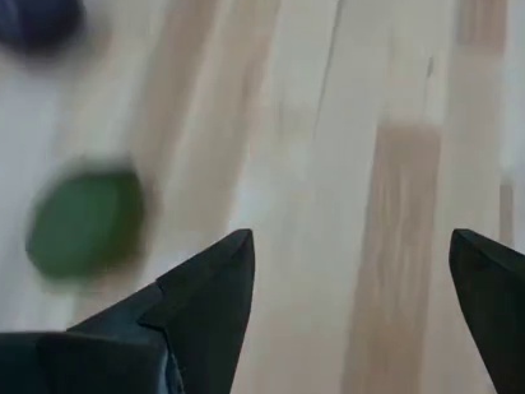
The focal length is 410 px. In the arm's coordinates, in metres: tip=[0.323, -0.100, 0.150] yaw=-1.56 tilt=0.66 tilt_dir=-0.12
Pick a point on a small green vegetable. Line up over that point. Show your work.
Small green vegetable: pixel (88, 217)
Spot straight below the gripper: (307, 285)
Offset right in the image ≈ -0.123 m
Offset up in the image ≈ 0.033 m
Image right, in the arm's axes = (cos(yaw), sin(yaw)) = (cos(-1.56), sin(-1.56)) = (0.011, -1.000)
Image up, in the arm's axes = (-sin(yaw), cos(yaw)) = (1.000, 0.011)
Move = offset right × image right + offset up × image up = -0.123 × (0.011, -1.000) + 0.033 × (1.000, 0.011) = (0.032, 0.123) m
Target = tip + move = (0.323, -0.100) + (0.032, 0.123) = (0.355, 0.023) m
Distance to move = √(0.032² + 0.123²) = 0.127 m
Lined up already (within 0.02 m)? 0.127 ≥ 0.02, so no
